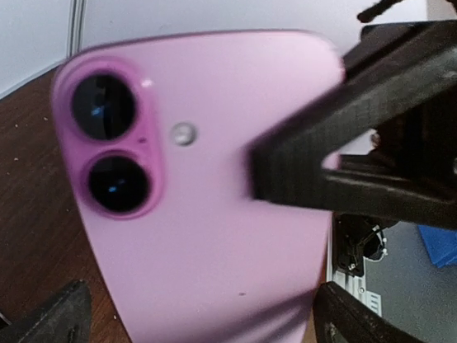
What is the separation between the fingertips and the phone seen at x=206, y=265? Roughly 2.6 cm
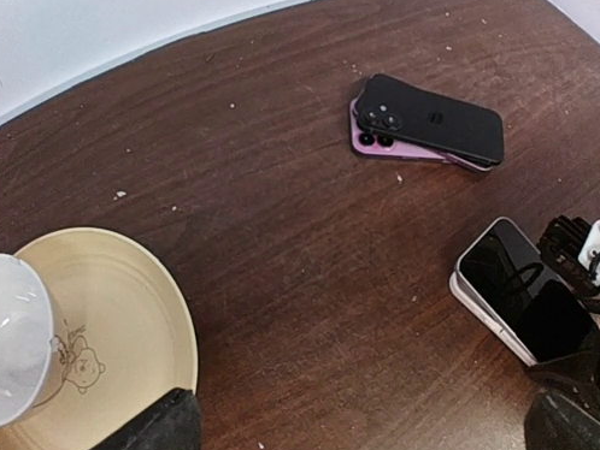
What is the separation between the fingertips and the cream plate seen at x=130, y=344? Roughly 23.6 cm
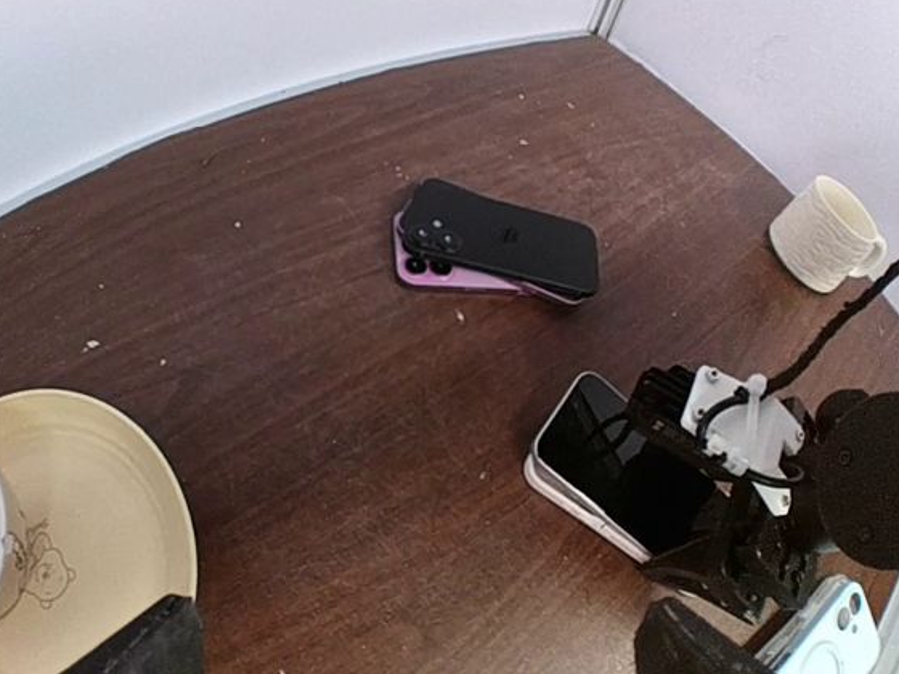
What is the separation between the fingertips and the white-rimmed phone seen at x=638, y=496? Roughly 25.1 cm
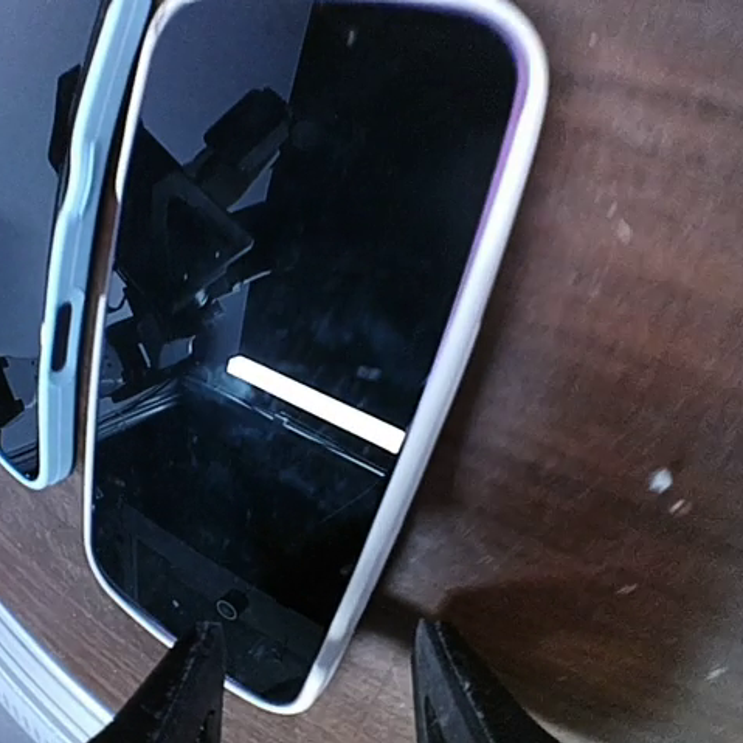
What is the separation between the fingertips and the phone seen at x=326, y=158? Roughly 9.0 cm
